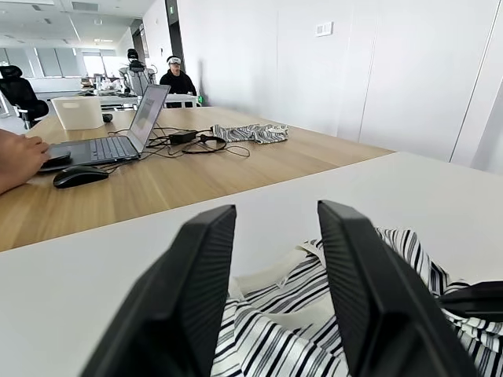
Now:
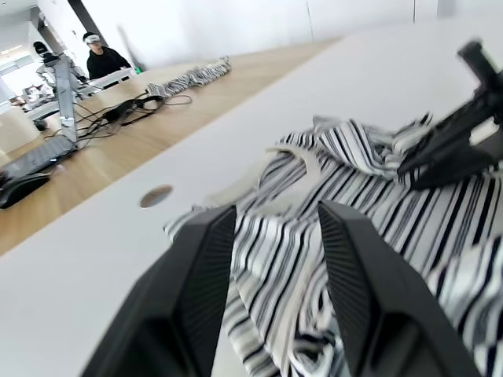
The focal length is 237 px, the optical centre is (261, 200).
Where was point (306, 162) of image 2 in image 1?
hidden
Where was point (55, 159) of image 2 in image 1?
[116, 159]
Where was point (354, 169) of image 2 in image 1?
hidden
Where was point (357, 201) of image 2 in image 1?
hidden
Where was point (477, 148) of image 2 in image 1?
out of view
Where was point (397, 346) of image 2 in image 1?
on the gripper
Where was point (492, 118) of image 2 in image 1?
out of view
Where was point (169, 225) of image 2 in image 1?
hidden
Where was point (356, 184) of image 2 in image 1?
hidden
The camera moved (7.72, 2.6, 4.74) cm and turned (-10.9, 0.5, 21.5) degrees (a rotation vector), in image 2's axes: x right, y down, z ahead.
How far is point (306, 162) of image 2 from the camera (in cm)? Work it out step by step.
In image 1: hidden, so can't triangulate
Depth: about 28.1 cm
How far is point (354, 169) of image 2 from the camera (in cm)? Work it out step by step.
In image 1: hidden, so can't triangulate
Depth: about 24.9 cm
